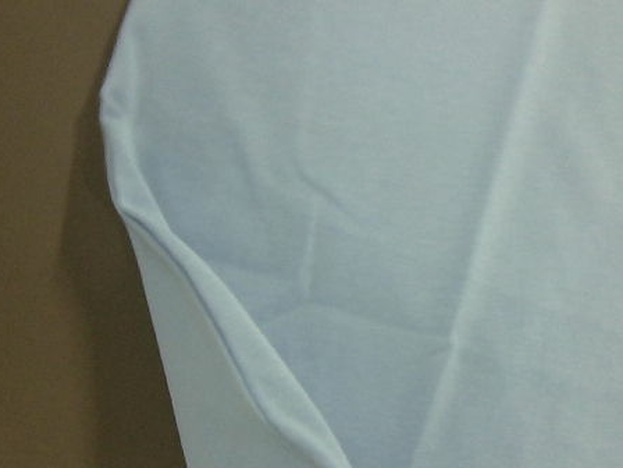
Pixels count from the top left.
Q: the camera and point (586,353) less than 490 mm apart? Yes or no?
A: Yes.
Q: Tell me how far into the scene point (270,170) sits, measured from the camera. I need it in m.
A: Around 0.224 m.
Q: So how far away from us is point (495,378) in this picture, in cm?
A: Around 23.9 cm.
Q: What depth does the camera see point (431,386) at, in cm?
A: Around 23.3 cm.
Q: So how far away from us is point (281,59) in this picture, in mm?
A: Around 228 mm.
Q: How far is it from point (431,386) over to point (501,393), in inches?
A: Around 1.1 in.
